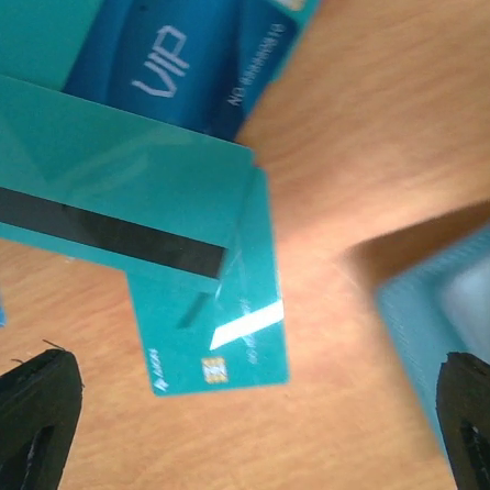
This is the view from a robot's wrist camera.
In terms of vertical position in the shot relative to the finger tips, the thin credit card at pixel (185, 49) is further up.
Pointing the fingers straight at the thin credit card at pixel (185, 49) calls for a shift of 0.023 m left and 0.063 m up.
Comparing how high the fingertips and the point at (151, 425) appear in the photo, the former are higher.
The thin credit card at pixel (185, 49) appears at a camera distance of 0.130 m.
